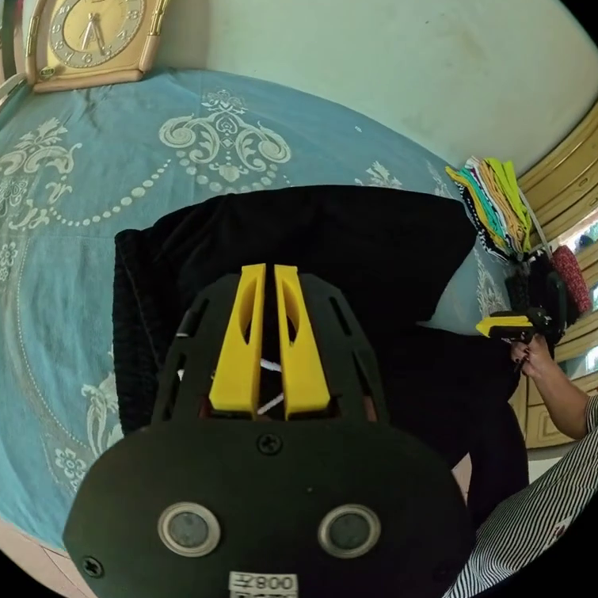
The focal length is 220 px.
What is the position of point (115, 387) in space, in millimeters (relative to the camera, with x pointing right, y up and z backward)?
(-251, -134, -231)

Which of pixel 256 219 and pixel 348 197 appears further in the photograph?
pixel 348 197

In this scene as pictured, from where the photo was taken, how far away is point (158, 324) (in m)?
0.256

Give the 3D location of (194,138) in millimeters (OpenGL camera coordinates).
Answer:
(-239, 378, -398)

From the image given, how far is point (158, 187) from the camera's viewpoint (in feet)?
1.101

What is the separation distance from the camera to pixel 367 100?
29.84 inches

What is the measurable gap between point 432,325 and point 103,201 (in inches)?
31.56

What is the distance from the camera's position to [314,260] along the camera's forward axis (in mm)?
400

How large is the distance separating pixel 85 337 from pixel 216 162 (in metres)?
0.426

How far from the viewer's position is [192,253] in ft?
0.997

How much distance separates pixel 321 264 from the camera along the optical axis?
40.5 centimetres

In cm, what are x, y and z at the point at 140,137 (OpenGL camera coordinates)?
(-35.6, 36.7, -33.7)

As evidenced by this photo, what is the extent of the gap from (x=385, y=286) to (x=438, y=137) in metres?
1.277

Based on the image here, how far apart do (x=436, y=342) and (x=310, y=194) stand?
45.1 cm

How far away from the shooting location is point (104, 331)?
244 mm

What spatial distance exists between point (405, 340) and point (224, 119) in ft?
2.311

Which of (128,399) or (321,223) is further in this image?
(321,223)

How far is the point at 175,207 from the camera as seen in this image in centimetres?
34.1

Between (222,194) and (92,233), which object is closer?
(92,233)

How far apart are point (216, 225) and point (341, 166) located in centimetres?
45.7

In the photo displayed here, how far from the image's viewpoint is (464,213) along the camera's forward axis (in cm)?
89.6
